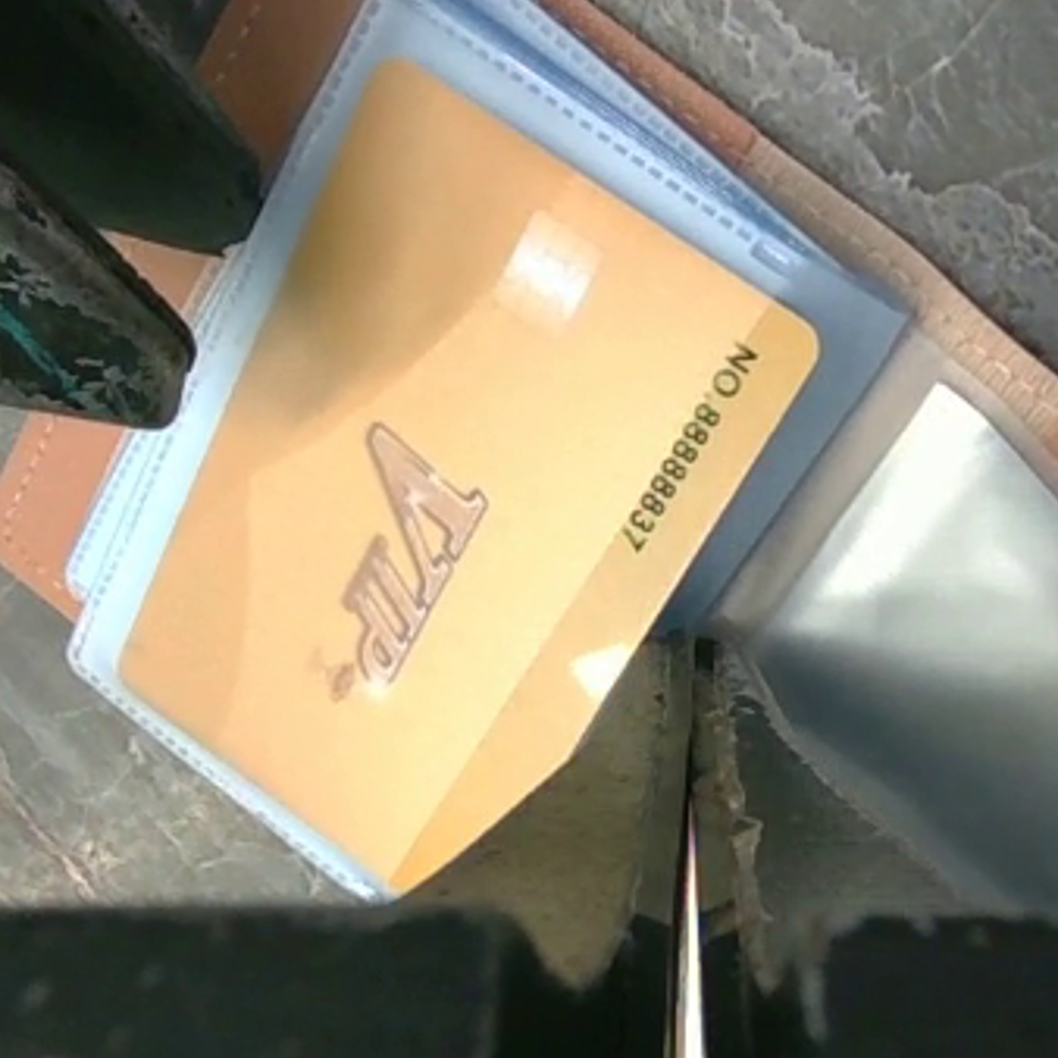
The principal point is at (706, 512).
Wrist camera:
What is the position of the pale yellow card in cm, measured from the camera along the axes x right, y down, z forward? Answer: (-1.9, -1.4, 14.0)
